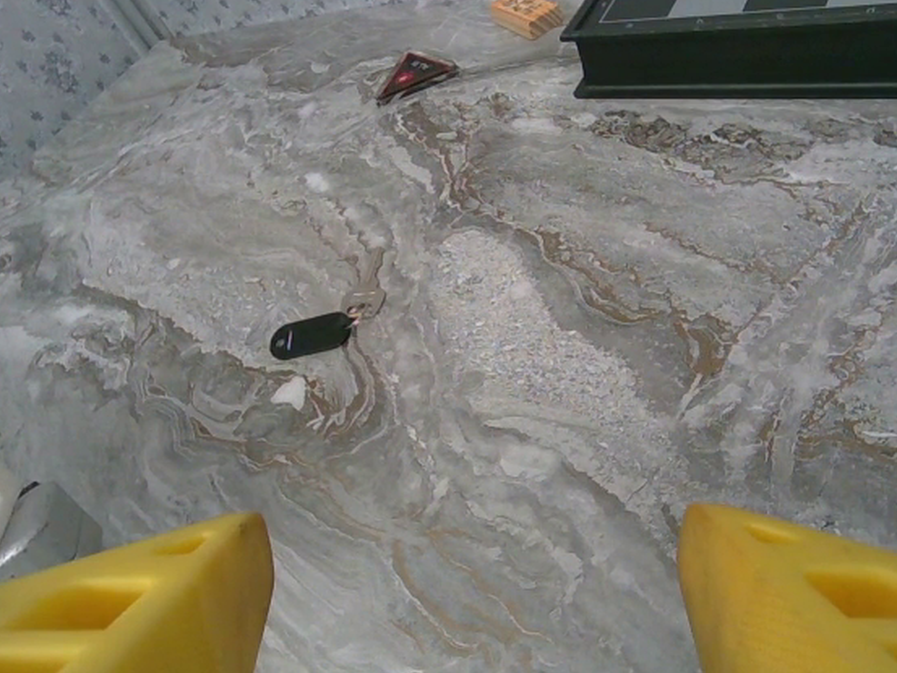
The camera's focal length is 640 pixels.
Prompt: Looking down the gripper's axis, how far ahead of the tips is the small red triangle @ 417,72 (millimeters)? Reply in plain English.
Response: Ignoring sideways offset, the small red triangle @ 417,72 is ahead of the fingertips along the tool axis by 441 millimeters.

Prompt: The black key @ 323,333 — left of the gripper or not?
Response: Yes.

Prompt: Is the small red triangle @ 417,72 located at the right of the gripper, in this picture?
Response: No.

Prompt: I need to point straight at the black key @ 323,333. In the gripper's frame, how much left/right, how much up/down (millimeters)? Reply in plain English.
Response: To center the black key @ 323,333 on the tool axis, the gripper moves 77 millimeters to the left and 87 millimeters down.

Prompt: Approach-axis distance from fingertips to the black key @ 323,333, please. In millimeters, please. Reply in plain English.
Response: Along the gripper's pointing direction, the black key @ 323,333 lies ahead of the fingertips by 228 millimeters.

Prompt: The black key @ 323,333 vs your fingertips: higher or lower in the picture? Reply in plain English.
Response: The black key @ 323,333 is higher in the picture.

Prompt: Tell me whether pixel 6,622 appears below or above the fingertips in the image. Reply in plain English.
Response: Pixel 6,622 appears below the fingertips in the image.

